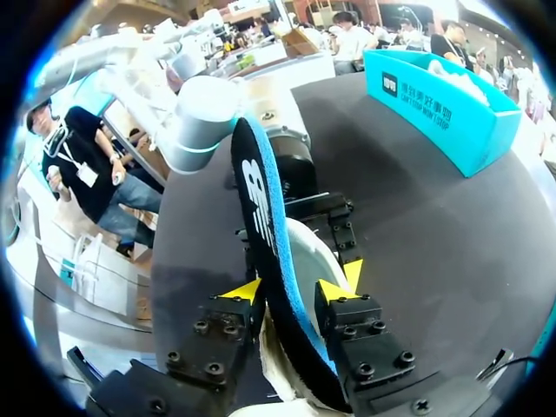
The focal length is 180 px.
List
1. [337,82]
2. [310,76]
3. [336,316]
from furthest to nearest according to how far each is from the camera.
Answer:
[310,76] → [337,82] → [336,316]

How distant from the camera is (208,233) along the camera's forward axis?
300 mm

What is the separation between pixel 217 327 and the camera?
65 millimetres

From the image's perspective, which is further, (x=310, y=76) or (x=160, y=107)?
(x=310, y=76)

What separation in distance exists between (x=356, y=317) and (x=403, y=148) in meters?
0.32

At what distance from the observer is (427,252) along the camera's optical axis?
18.3 cm

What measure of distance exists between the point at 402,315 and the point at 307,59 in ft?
4.07

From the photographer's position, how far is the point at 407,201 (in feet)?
0.74

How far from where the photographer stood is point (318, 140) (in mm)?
347

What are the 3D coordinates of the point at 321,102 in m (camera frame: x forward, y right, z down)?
(0.437, 0.085, -0.308)

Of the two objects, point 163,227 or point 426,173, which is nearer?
point 426,173

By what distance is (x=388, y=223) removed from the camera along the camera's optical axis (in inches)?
8.69

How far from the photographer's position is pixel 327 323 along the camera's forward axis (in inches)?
3.15

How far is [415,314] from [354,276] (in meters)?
0.10

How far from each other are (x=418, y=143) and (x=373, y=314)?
0.35 m

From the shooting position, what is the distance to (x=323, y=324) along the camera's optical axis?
87mm

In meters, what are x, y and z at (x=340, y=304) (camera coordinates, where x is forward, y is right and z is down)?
(0.081, 0.025, 0.045)

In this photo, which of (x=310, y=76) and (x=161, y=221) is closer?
(x=161, y=221)

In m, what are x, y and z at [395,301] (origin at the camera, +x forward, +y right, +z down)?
(0.169, 0.122, 0.102)

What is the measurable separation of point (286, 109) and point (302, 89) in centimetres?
42.4

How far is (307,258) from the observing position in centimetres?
13.8

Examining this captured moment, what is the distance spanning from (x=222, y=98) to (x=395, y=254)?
1.043 feet

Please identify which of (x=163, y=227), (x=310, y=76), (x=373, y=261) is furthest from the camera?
(x=310, y=76)
